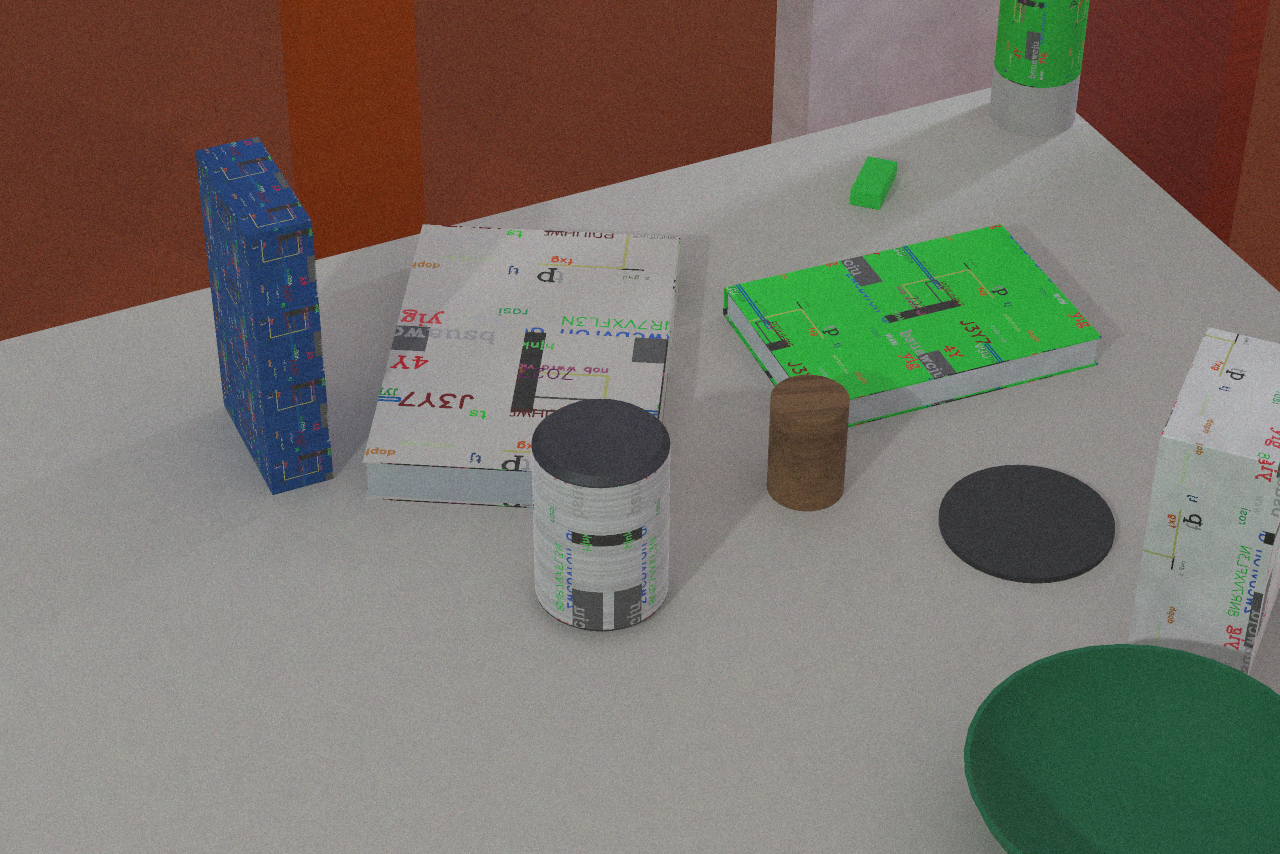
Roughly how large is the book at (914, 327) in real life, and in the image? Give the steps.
Physical size ≈ 19.9 cm
Endpoints: (758, 363), (1062, 293)
Size in pixels = sqrt((1062 - 758)^2 + (363 - 293)^2) = 312 px
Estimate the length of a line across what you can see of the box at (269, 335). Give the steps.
Physical size ≈ 20.5 cm
Endpoints: (247, 139), (288, 490)
Size in pixels = sqrt((288 - 247)^2 + (490 - 139)^2) = 353 px
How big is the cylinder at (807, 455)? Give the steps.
Physical size ≈ 7.8 cm
Endpoints: (805, 510), (811, 375)
Size in pixels = sqrt((811 - 805)^2 + (510 - 375)^2) = 135 px
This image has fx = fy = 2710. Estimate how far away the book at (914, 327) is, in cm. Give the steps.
Distance = focal length * physical size / size in pixels = 2710 * 19.9 / 312 = 172.8 cm
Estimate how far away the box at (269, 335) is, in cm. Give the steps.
Distance = focal length * physical size / size in pixels = 2710 * 20.5 / 353 = 157.4 cm
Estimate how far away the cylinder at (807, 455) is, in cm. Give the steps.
Distance = focal length * physical size / size in pixels = 2710 * 7.8 / 135 = 156.6 cm
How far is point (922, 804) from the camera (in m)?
1.384
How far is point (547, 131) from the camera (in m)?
3.411
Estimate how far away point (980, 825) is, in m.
1.373
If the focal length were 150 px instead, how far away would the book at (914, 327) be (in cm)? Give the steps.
Distance = focal length * physical size / size in pixels = 150 * 19.9 / 312 = 9.6 cm
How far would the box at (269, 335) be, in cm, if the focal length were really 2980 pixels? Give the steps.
Distance = focal length * physical size / size in pixels = 2980 * 20.5 / 353 = 173.1 cm
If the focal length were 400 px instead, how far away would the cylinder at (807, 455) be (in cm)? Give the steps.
Distance = focal length * physical size / size in pixels = 400 * 7.8 / 135 = 23.1 cm
